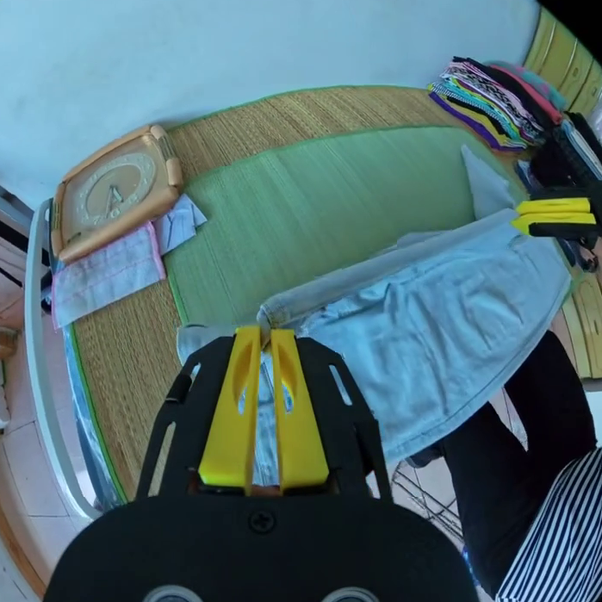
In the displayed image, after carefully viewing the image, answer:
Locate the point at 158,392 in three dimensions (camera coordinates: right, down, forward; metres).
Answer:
(-0.261, 0.163, 0.371)

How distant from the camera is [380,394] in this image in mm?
388

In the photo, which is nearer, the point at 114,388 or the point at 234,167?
the point at 114,388

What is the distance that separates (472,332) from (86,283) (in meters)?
0.85

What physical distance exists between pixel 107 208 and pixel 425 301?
76.1cm

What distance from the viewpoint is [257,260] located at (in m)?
0.47

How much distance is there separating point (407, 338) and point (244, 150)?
602 millimetres

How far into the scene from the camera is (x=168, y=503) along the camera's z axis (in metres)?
0.04

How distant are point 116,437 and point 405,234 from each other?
2.431ft

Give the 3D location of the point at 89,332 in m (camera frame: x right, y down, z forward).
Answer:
(-0.463, 0.053, 0.396)

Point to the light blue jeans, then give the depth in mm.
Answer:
[431, 323], 438 mm

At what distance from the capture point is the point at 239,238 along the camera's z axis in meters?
0.49

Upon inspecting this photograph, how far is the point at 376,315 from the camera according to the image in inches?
16.90

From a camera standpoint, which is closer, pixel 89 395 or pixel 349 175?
pixel 89 395

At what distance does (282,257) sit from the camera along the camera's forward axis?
477mm

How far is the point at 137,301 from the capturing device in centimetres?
42.8

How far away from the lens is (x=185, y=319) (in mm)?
421
